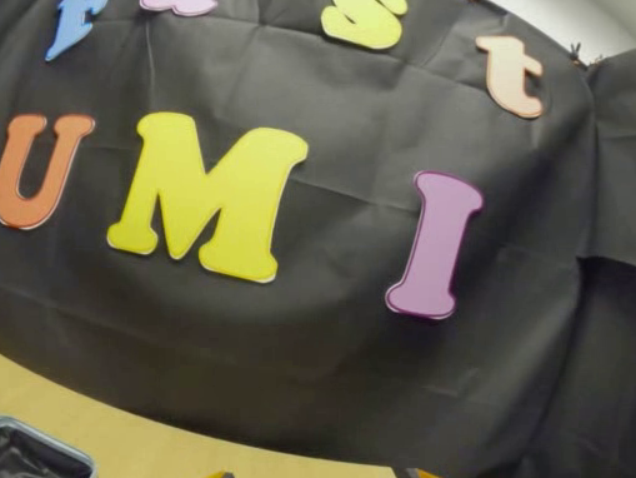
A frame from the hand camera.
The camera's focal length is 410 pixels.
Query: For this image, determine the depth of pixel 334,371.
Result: 71.8 centimeters
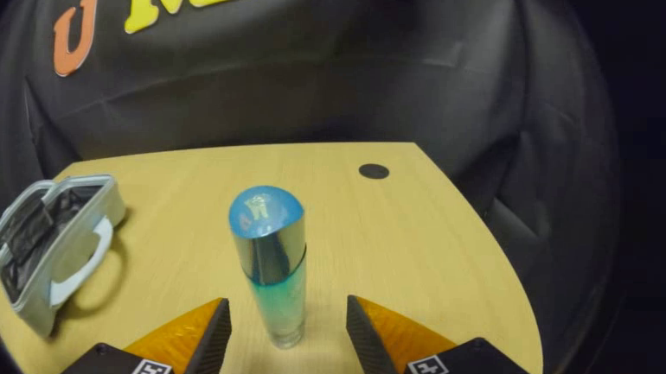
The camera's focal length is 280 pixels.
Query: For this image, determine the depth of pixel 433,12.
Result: 46.7 centimeters
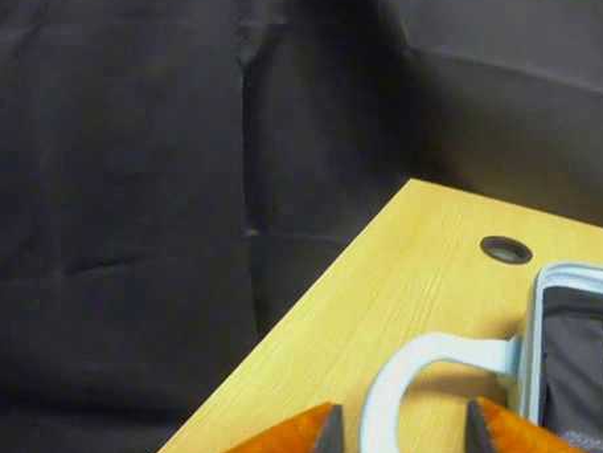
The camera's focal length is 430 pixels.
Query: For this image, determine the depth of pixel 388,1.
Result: 44.8 centimeters
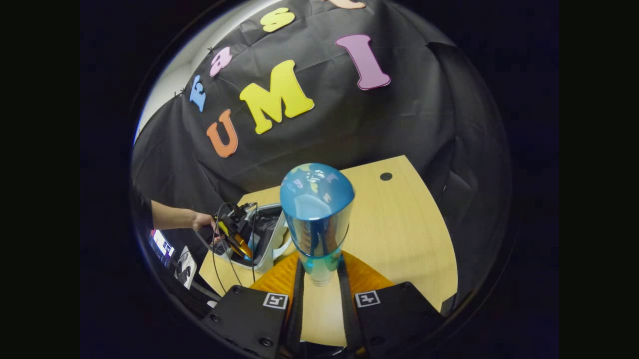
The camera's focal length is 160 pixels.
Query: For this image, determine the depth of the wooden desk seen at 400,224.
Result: 42.4 centimeters
